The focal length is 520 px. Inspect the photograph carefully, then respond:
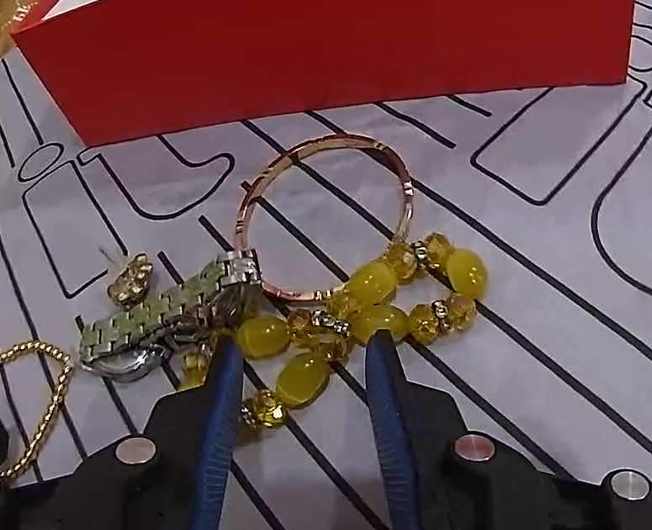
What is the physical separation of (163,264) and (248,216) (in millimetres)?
32

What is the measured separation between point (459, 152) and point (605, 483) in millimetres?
116

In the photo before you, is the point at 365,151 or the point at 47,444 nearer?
the point at 47,444

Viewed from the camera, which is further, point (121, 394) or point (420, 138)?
point (420, 138)

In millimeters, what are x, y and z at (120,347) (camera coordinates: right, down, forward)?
(-60, 25, 143)

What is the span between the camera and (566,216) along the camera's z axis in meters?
0.14

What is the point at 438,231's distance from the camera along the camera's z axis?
0.484 ft

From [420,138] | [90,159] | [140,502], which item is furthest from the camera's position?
[90,159]

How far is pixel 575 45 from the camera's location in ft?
0.49

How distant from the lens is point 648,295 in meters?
0.12

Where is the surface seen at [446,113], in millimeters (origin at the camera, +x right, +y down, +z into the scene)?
(42, -52, 172)

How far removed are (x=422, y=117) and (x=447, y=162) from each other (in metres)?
0.02

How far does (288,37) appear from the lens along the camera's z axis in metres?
0.16

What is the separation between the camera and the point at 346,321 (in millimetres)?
135

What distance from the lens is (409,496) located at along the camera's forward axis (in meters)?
0.07

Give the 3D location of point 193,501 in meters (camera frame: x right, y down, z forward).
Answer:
(-0.019, 0.036, 0.071)

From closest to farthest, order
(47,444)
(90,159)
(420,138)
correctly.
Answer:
1. (47,444)
2. (420,138)
3. (90,159)

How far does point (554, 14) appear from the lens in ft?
0.46

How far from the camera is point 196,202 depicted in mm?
178

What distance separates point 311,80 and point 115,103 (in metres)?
0.08

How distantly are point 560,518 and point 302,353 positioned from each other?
0.08 meters

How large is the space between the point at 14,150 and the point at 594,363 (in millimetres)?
273

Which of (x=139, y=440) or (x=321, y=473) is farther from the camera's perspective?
(x=321, y=473)
